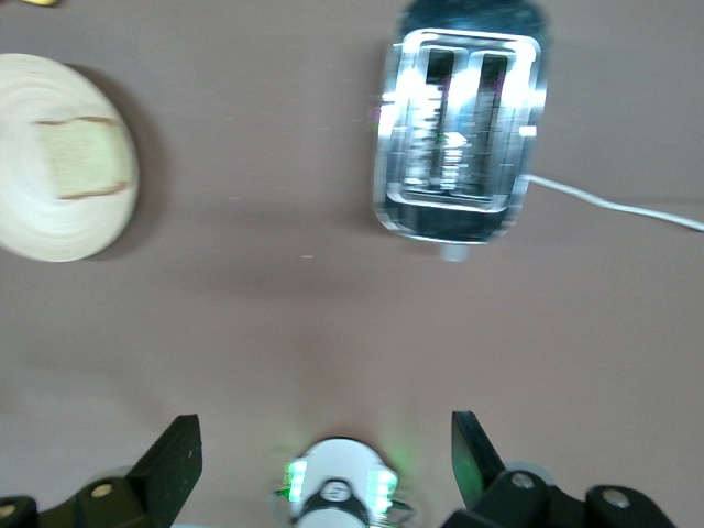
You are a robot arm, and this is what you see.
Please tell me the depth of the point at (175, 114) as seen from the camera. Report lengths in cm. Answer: 63
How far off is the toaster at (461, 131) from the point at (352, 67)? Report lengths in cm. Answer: 22
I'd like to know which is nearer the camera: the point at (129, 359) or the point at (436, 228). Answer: point at (436, 228)
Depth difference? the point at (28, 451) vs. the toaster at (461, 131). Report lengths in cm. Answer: 39
